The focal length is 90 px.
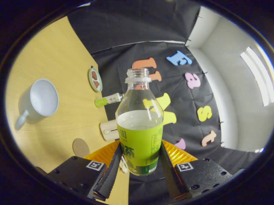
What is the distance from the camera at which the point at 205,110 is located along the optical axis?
86.6cm

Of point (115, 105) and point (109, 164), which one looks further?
point (115, 105)

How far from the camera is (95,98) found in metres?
0.661

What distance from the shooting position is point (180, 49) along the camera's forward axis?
1.020m

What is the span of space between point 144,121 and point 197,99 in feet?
3.423

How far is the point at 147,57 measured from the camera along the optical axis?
3.080 feet

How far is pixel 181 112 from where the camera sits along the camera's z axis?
0.863m

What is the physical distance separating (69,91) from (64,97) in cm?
6.3

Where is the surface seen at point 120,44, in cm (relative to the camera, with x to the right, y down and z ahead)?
(-21.1, -80.5, 87.5)

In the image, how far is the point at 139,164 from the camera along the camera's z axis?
0.105m

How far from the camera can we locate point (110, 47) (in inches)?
35.00

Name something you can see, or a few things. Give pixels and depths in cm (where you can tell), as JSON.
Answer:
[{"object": "cup", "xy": [40, 102]}, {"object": "counter", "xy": [54, 62]}, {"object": "bottle", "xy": [140, 125], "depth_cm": 9.3}]

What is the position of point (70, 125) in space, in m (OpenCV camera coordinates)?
(-0.275, 0.104, 0.292)

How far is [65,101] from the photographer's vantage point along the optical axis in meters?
0.304

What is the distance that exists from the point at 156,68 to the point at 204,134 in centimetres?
103.2

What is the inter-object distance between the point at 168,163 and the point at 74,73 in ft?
1.966

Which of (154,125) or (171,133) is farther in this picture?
(171,133)

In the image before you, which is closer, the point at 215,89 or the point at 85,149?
the point at 85,149
